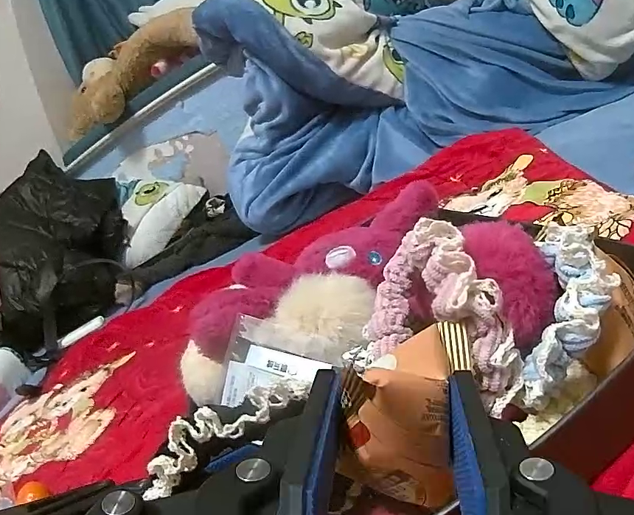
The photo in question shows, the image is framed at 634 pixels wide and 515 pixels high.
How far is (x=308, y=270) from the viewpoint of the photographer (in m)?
0.275

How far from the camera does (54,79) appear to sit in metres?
1.501

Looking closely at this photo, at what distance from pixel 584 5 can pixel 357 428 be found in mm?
725

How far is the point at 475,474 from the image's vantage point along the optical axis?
7.6 cm

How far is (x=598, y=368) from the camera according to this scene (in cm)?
12.0

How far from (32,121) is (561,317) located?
1878 mm

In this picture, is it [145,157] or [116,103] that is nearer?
[116,103]

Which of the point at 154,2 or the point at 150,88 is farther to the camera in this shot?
the point at 154,2

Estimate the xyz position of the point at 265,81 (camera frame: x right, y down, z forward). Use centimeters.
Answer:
(-10.4, -32.8, 80.7)

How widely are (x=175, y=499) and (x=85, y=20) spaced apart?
7.394ft

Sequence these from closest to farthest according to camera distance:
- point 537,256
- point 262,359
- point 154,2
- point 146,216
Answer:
point 537,256 < point 262,359 < point 146,216 < point 154,2

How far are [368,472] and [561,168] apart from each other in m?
0.368

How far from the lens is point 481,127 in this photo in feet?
2.215

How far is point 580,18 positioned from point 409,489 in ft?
2.397

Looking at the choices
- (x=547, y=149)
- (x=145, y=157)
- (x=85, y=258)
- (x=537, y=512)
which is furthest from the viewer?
(x=145, y=157)

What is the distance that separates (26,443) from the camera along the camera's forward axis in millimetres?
448

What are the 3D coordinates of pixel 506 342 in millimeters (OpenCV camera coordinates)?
(56, 26, 126)

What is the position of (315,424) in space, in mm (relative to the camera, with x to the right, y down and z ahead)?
(-1, 36, 95)

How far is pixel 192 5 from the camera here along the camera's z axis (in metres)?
1.226

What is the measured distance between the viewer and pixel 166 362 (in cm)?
48.2

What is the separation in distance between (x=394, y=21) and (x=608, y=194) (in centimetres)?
70.1

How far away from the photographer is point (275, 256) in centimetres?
64.4

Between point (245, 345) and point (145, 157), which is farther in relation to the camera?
point (145, 157)
